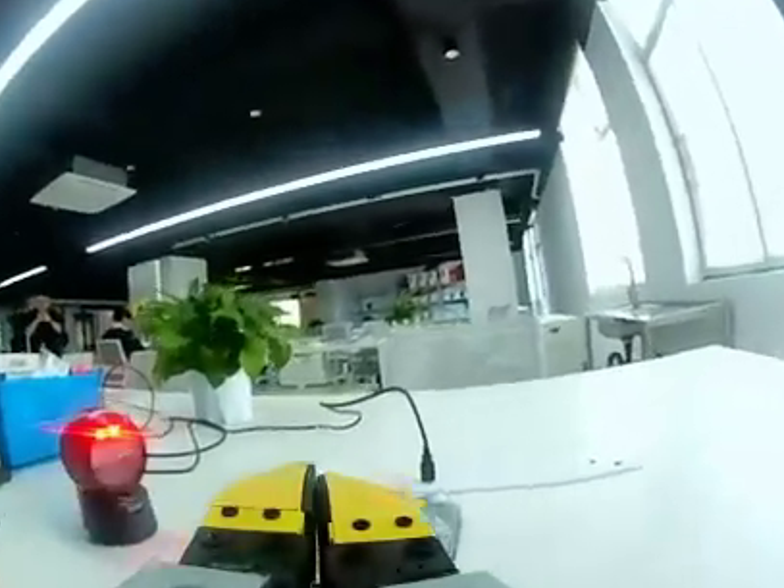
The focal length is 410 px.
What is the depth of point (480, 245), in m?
5.17
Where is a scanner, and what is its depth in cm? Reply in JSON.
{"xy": [103, 455], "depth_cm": 31.5}
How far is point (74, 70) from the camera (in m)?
2.15
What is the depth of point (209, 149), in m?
3.56
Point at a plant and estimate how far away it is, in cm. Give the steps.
Pixel: (205, 340)
Opposite edges: (213, 284), (213, 386)
Size in the image = 386 - 284 = 102 px
Actual size: about 21.8 cm
Depth = focal length * actual size / size in the image = 410 * 21.8 / 102 = 87.6 cm
